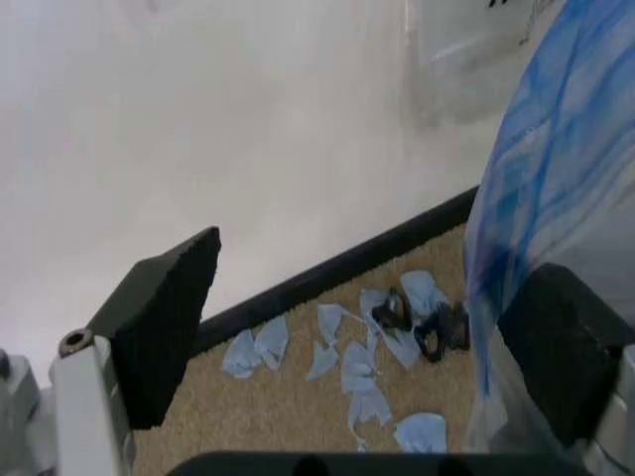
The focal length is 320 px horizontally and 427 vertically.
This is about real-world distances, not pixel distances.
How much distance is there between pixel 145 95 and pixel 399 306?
37.2 cm

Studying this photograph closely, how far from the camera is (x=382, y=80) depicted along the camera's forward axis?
12.77 inches

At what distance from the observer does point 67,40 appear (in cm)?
22.3

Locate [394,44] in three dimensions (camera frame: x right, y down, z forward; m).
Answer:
(0.074, -0.142, 0.306)

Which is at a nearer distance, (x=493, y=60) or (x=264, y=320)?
(x=493, y=60)

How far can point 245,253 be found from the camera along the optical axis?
40.5cm

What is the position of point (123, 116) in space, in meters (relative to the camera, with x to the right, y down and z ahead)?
(-0.160, -0.078, 0.265)

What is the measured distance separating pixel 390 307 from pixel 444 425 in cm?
13.3

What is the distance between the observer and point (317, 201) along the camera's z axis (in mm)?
393

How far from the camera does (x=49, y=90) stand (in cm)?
23.7

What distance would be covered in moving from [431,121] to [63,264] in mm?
394

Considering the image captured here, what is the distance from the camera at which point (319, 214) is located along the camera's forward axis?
1.341 feet

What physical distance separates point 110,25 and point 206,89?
7.4 centimetres

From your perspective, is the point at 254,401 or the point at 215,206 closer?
the point at 215,206

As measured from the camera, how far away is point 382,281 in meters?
0.495

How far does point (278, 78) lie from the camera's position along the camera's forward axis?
0.290 meters

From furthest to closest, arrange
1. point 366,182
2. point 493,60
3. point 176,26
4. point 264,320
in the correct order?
1. point 264,320
2. point 366,182
3. point 493,60
4. point 176,26

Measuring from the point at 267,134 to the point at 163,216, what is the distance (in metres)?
0.127

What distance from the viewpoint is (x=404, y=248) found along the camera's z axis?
1.646 ft

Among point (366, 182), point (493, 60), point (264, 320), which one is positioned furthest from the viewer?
point (264, 320)

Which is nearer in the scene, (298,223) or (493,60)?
(493,60)

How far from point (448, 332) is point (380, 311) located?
0.094 meters

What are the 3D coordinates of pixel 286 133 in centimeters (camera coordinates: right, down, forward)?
(-3.0, -8.2, 32.5)
